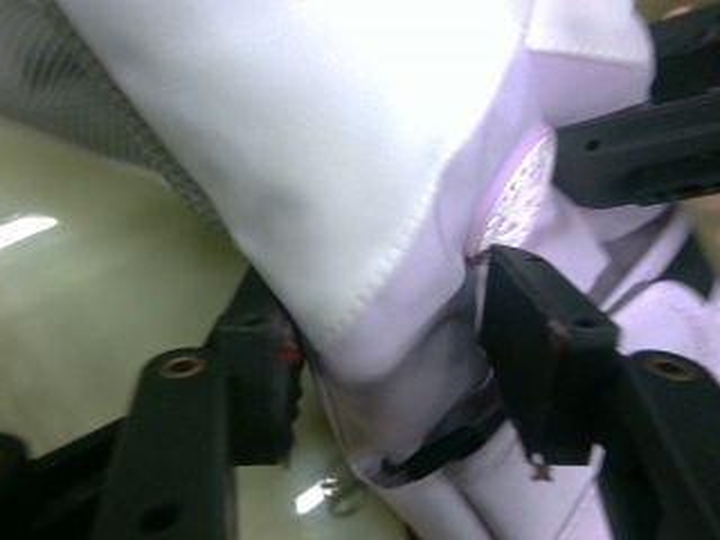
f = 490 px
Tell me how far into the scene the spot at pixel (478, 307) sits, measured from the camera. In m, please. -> About 0.096 m
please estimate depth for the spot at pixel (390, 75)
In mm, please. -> About 69 mm
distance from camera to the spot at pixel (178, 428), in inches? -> About 2.1 in
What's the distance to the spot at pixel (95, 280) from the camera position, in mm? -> About 131 mm
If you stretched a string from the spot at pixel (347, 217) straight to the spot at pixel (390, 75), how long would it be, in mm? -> About 21 mm
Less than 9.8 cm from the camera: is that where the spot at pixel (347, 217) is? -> Yes
